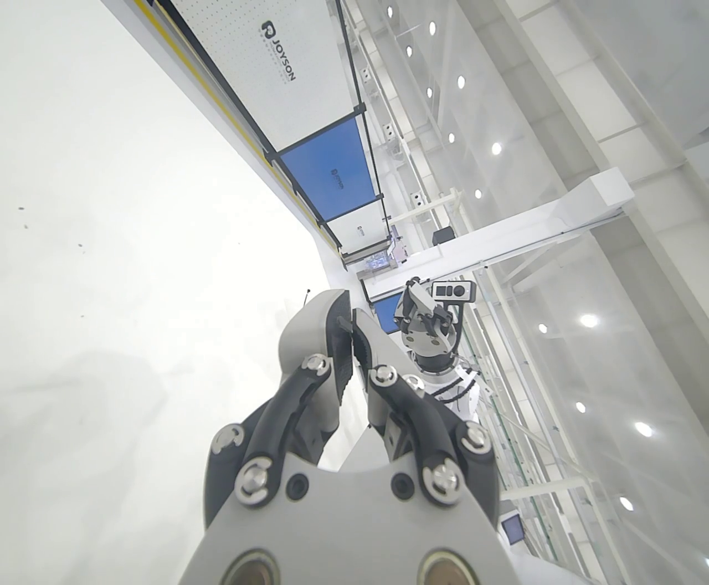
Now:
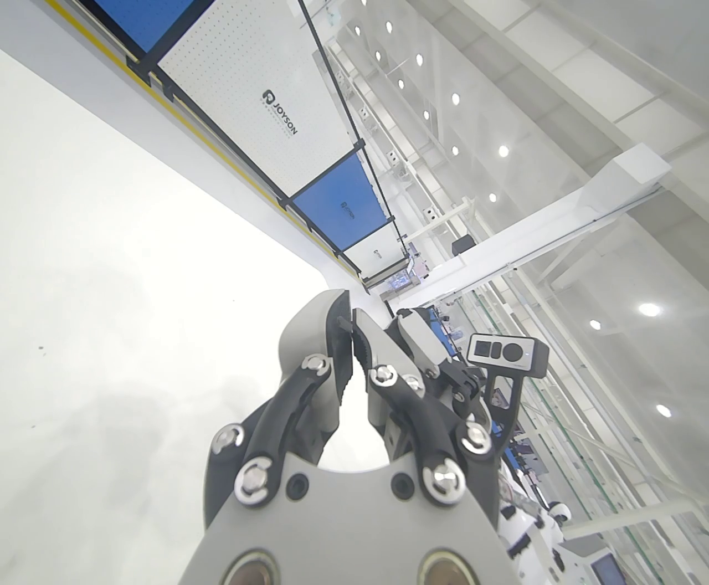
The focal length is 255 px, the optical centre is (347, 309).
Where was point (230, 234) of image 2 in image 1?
[232, 175]
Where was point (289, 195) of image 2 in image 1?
[277, 149]
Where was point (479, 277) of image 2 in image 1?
[453, 270]
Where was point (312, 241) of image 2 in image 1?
[296, 205]
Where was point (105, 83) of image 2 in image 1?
out of view
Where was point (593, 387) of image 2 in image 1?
[530, 382]
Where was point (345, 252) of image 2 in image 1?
[329, 223]
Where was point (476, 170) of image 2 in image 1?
[467, 162]
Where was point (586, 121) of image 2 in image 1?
[576, 134]
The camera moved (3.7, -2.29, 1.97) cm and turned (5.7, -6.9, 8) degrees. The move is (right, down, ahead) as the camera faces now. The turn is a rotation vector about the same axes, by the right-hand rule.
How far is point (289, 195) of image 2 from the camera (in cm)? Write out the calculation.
In image 1: (277, 149)
Lens distortion: small
With the camera's turn undone = (277, 149) rotated by (-5.7, 6.9, -8) degrees = (294, 194)
Parallax in x = 294 − 289 = 5 px, too small to triangulate
Depth ≈ 234.6 cm
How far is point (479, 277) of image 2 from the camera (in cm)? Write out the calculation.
In image 1: (453, 270)
Lens distortion: small
With the camera's turn undone = (453, 270) rotated by (-5.7, 6.9, -8) degrees = (484, 277)
Parallax in x = 484 − 479 = 5 px, too small to triangulate
Depth ≈ 312.1 cm
